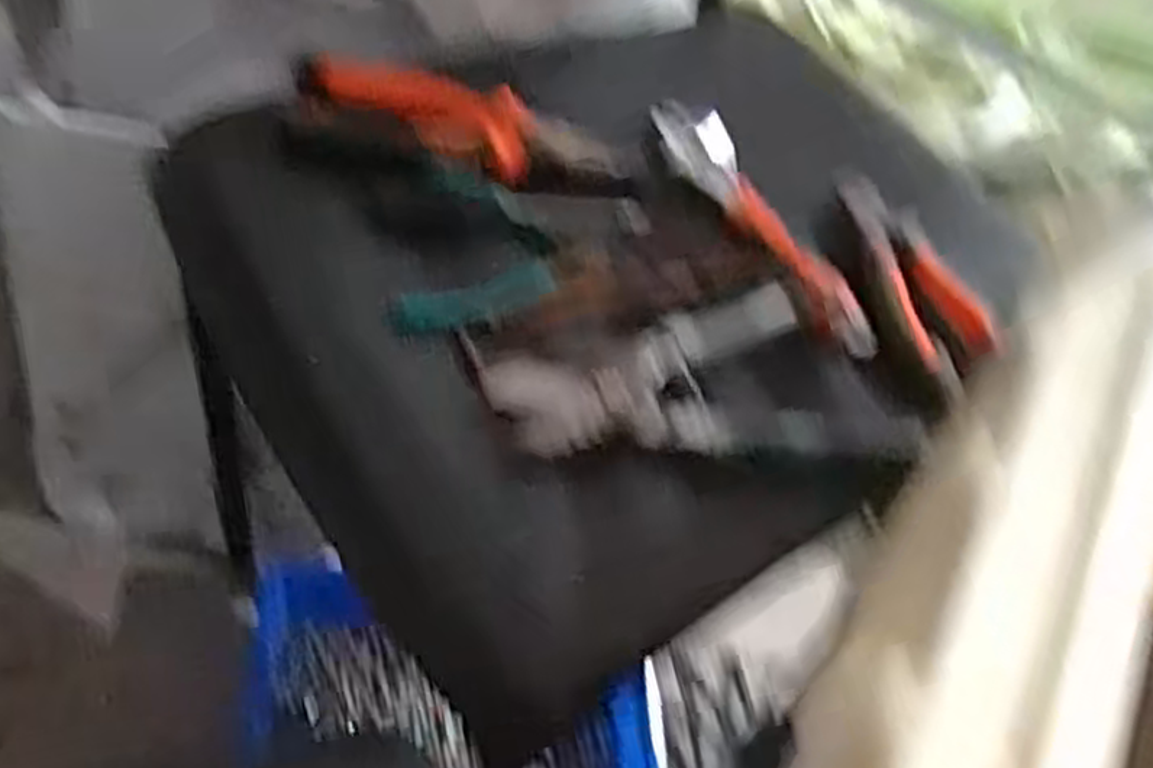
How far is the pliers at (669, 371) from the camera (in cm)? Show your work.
Edges: (490, 409), (921, 418)
Physical size parallel to the image plane ≈ 19.6 cm
Size in pixels = √((921 - 490)² + (418 - 409)²) = 431 px
Focal length ≈ 1100 px
Distance = focal length · physical size / size in pixels = 1100 · 19.6 / 431 = 50.0 cm
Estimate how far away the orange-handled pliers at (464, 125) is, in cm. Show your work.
Edges: (311, 55), (633, 189)
Physical size parallel to the image plane ≈ 19.1 cm
Size in pixels = √((633 - 311)² + (189 - 55)²) = 349 px
Distance = focal length · physical size / size in pixels = 1100 · 19.1 / 349 = 60.2 cm
